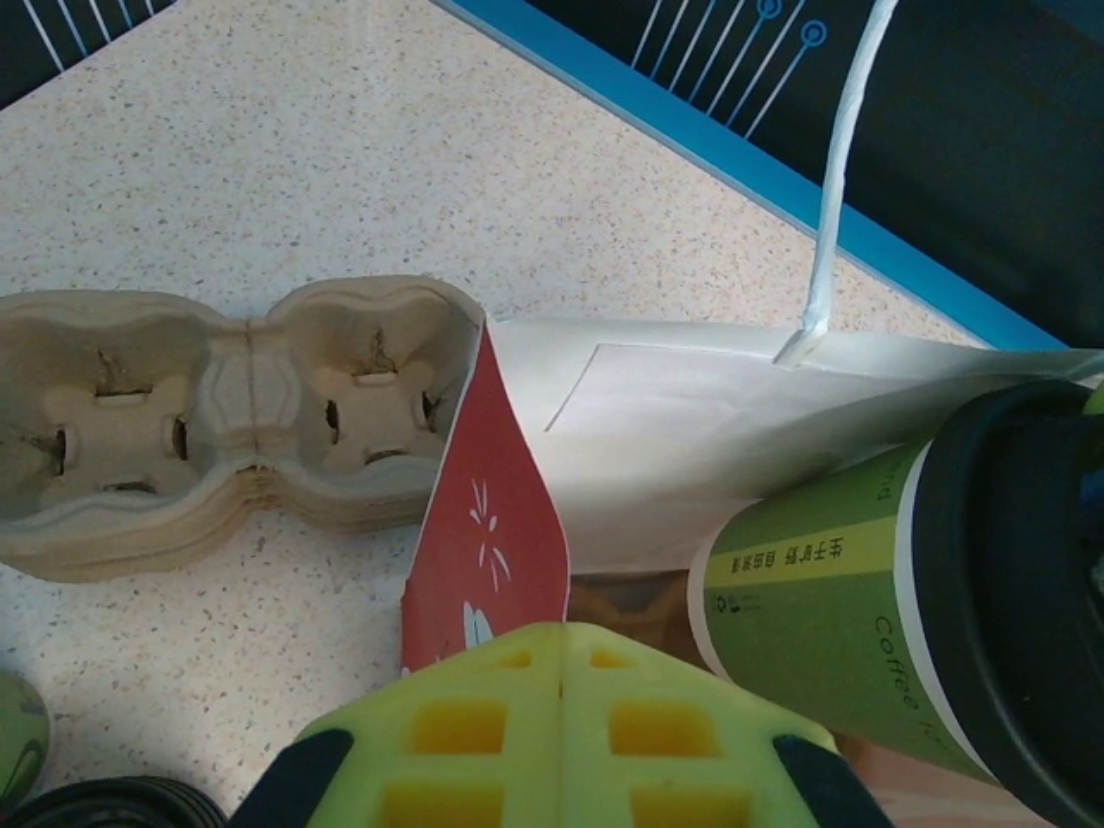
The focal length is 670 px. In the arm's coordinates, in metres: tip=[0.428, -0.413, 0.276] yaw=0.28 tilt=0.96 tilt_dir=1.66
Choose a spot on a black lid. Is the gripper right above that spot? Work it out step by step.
Black lid: at (1009, 608)
Spot straight below the gripper: (426, 718)
Offset right in the picture ≈ 0.079 m
Offset up in the picture ≈ 0.011 m
Picture right, in the arm's axes = (cos(yaw), sin(yaw)) = (cos(0.28), sin(0.28)) = (0.961, 0.276)
Picture up, in the arm's axes = (-sin(yaw), cos(yaw)) = (-0.276, 0.961)
Move = offset right × picture right + offset up × picture up = 0.079 × (0.961, 0.276) + 0.011 × (-0.276, 0.961) = (0.073, 0.032) m
Target = tip + move = (0.428, -0.413) + (0.073, 0.032) = (0.501, -0.381) m
Distance to move = √(0.073² + 0.032²) = 0.080 m
Lined up (within 0.02 m)? 0.080 ≥ 0.02, so no
